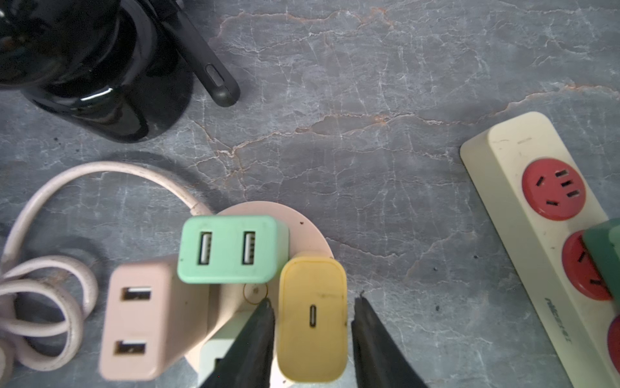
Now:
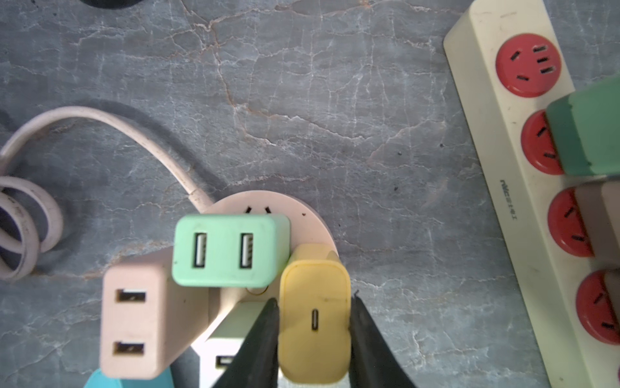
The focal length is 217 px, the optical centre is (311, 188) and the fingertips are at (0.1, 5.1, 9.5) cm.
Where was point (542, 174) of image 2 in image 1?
[591, 300]
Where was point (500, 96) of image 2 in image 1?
[533, 221]
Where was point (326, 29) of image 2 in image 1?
[347, 147]
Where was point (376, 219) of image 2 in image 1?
[422, 344]
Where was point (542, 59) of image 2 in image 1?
[566, 183]
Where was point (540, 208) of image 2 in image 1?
[598, 338]
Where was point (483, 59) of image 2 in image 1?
[510, 184]
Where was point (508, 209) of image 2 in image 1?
[559, 329]
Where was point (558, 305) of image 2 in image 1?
out of view
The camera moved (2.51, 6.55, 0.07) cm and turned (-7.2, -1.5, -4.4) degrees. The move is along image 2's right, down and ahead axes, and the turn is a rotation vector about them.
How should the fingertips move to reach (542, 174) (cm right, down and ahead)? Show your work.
Match in image 1: (591, 300)
Lens distortion: small
Without the rotation = (591, 300) rotated by (7.2, 1.5, 4.4) degrees = (580, 291)
Disparity in y = 291 - 174 = 117 px
Pixels from centre = 291 - 188 = 103 px
Depth = (focal length × move down - pixels from centre × move ahead) / disparity = (217 × 6.55 - 103 × 0.07) / 117 = (1421.35 - 7.21) / 117 = 1414.14 / 117 = 12.1 cm
Right of the camera = (x - centre x) × depth / focal length = (542 - 311) × 12.1 / 217 = 12.9 cm
Down from the camera = (y - centre y) × depth / focal length = (174 - 188) × 12.1 / 217 = -0.8 cm
Offset = (right, down, depth) - fingertips = (12.9, -0.8, 12.1) - (0.1, 5.1, 9.5) = (12.8, -5.9, 2.6) cm
Would the fingertips close on that exact spot? no
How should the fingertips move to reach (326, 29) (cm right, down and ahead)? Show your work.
Match in image 1: (347, 147)
Lens distortion: small, but non-square pixels can throw off triangulation
Estimated depth ≈ 16.9 cm
Right of the camera ≈ 1.2 cm
Down from the camera ≈ -11.5 cm
Offset = (right, down, depth) - fingertips = (1.2, -11.5, 16.9) - (0.1, 5.1, 9.5) = (1.1, -16.6, 7.4) cm
Would the fingertips close on that exact spot? no
